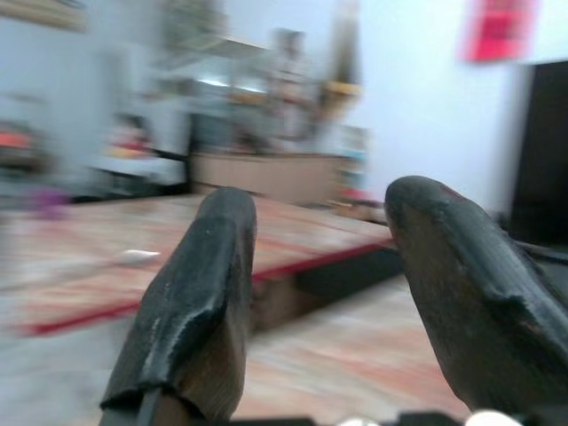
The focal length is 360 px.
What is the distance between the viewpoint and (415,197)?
0.275 ft

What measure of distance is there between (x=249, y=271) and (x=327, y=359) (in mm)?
384

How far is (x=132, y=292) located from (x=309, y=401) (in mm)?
360

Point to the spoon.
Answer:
[138,257]

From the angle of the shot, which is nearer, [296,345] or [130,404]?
[130,404]

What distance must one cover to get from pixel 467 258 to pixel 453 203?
0.58 inches

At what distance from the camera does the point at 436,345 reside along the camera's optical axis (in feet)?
0.258

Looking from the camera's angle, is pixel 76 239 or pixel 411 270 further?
pixel 76 239

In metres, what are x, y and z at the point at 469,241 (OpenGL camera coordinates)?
(0.033, -0.006, -0.064)

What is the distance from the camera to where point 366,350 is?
0.449 m

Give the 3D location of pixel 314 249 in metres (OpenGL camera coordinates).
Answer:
(0.074, -0.102, -0.894)

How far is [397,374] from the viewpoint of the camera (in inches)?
15.78

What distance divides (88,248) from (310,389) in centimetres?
67.2

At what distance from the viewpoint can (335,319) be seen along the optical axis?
1.738 ft

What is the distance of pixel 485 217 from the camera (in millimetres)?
68

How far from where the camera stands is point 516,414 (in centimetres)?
6.6

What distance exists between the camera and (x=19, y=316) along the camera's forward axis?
18.97 inches

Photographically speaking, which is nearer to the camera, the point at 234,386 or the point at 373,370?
the point at 234,386
